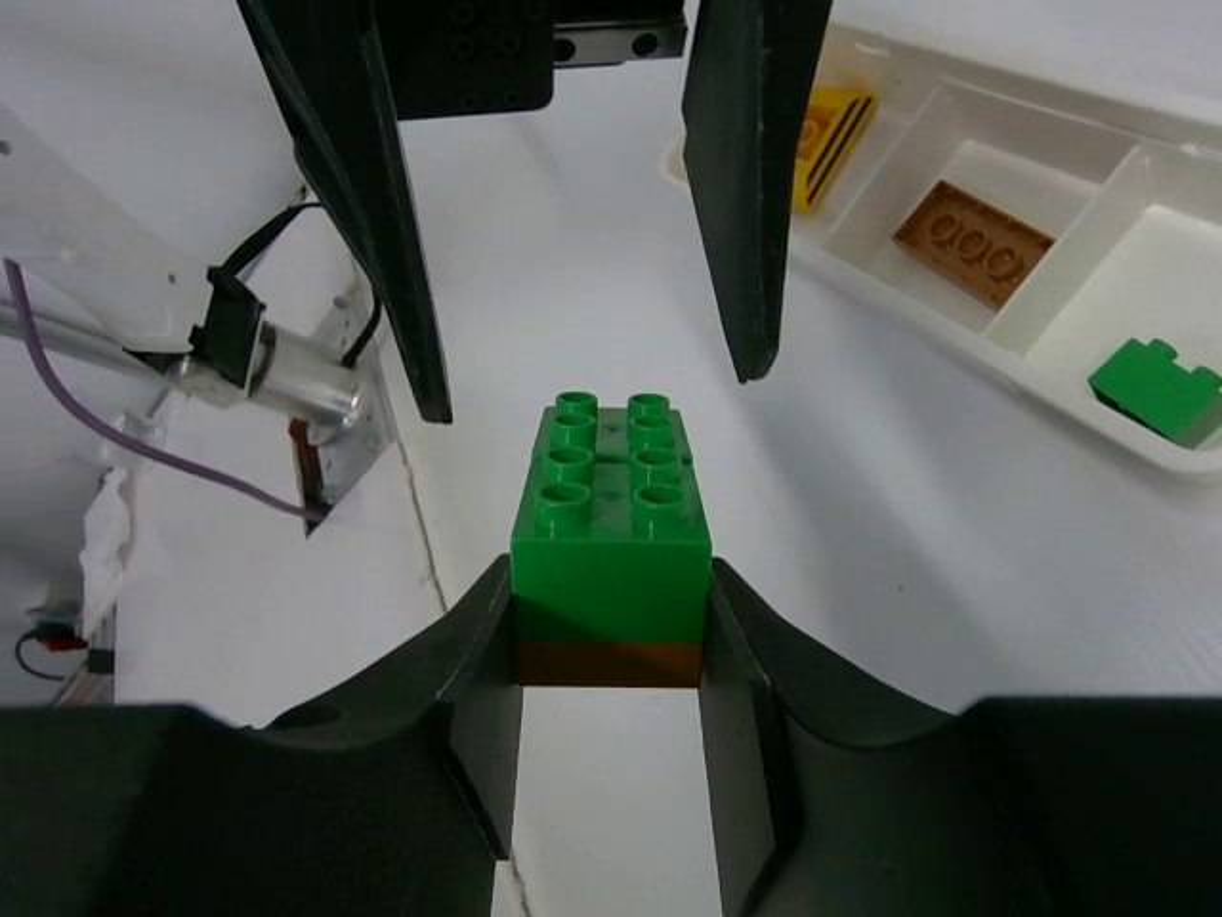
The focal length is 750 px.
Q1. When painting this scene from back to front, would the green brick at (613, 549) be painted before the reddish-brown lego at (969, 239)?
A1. No

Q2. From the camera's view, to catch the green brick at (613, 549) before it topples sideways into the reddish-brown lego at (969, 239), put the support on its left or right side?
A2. Right

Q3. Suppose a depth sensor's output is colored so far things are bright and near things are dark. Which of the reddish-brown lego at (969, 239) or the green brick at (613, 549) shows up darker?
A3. The green brick

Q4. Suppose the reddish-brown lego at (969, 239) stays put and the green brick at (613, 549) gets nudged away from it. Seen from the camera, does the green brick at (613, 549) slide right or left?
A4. Left

